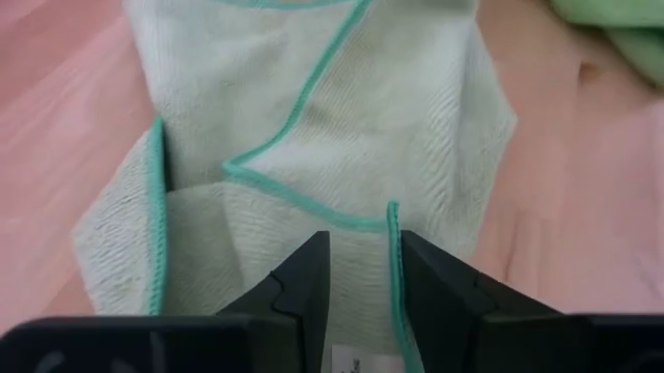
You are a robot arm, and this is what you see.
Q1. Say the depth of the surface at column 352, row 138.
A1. 15.8 cm

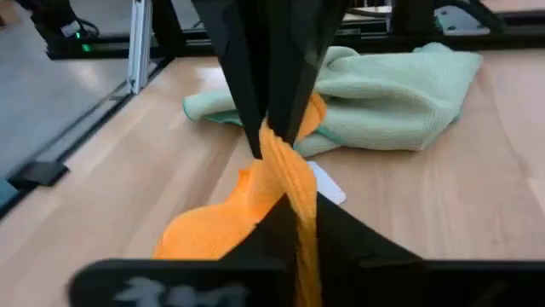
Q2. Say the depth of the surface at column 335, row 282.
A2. 6.9 cm

